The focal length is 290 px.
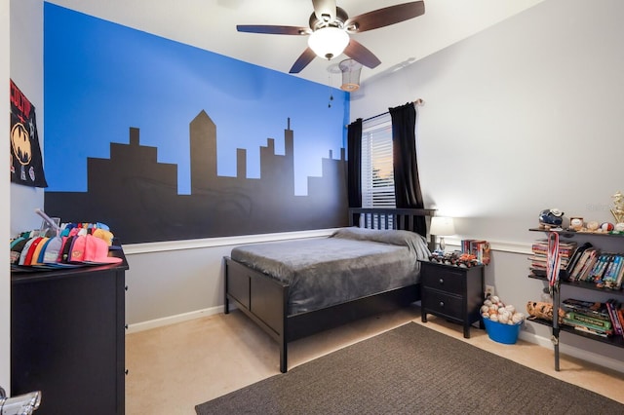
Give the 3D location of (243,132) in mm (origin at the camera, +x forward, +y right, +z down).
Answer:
(3459, -834, -905)

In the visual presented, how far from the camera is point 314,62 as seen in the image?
3.54m

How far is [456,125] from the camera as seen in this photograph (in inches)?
124

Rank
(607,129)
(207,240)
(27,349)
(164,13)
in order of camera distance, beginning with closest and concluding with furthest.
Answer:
(27,349) → (607,129) → (164,13) → (207,240)

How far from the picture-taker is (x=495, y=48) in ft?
9.18

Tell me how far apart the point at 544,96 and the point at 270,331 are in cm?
306

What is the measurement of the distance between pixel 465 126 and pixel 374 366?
2566mm

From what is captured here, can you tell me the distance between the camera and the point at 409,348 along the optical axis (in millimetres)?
2426

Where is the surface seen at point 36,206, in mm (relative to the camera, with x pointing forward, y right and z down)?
(2207, -2132, -11)

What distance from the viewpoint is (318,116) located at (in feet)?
13.6

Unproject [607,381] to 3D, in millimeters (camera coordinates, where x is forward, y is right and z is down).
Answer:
(1984, 2059, 1211)

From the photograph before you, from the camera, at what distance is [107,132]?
8.93 feet

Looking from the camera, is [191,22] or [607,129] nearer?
[607,129]

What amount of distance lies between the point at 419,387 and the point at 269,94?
3.42 meters

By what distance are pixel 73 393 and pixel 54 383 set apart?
9cm

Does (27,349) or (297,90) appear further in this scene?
(297,90)

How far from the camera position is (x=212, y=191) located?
3256 mm

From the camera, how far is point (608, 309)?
2.00m

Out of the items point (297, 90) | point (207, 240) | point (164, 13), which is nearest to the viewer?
point (164, 13)

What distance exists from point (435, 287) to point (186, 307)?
262 centimetres

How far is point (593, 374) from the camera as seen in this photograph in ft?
6.79

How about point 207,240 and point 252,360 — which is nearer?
point 252,360

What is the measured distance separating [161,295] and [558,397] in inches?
131
